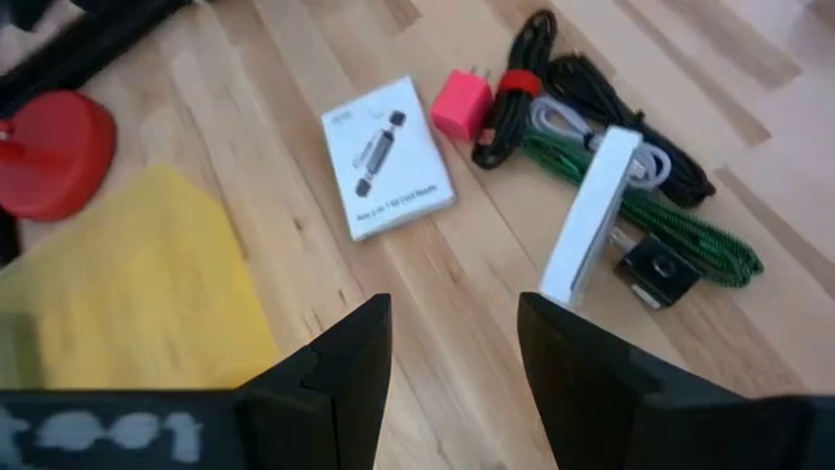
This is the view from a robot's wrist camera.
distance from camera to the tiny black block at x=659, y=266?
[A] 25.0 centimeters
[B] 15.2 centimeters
[A]
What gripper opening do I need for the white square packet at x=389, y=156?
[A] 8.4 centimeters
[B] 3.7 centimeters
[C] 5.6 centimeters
[A]
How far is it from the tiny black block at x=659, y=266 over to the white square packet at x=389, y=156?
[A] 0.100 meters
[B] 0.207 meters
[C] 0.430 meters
[B]
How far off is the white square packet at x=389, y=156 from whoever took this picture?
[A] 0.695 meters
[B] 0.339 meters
[B]
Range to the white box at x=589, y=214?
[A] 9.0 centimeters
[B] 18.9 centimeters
[B]
